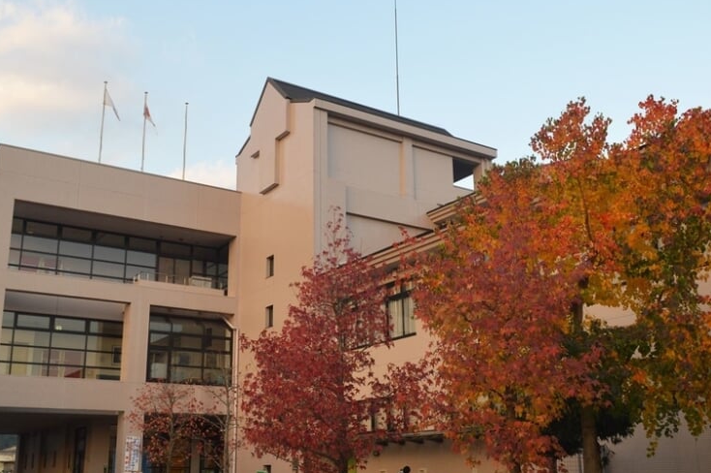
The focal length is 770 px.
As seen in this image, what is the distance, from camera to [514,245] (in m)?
12.3

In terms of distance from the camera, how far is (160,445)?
35.2 m

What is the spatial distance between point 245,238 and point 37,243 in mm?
10206

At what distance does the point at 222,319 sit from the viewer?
40.6 m

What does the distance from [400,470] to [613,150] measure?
59.0 ft

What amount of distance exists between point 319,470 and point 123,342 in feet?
72.7

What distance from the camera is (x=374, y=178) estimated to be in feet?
120

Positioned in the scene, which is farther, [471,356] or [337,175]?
[337,175]

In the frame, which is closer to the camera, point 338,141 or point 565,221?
point 565,221

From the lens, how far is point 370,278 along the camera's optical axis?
1830 cm

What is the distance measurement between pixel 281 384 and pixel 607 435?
302 inches

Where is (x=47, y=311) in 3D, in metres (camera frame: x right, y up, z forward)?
(-15.18, -3.71, 38.01)

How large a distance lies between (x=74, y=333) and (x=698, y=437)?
2970cm

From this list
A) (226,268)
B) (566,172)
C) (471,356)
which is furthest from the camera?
(226,268)

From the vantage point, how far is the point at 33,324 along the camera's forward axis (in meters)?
37.7

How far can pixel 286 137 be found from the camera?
37.2 meters

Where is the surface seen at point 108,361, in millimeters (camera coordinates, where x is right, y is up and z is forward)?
(-12499, -6287, 38793)

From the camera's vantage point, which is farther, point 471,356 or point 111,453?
point 111,453

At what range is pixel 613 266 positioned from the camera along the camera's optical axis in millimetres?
13873

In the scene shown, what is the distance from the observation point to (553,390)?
11.2 metres

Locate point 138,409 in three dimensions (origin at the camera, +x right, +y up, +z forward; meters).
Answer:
(-9.94, -7.90, 35.01)

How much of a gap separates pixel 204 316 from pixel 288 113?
11724 mm

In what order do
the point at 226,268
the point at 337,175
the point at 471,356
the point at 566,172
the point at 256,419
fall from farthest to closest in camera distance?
the point at 226,268 → the point at 337,175 → the point at 256,419 → the point at 566,172 → the point at 471,356
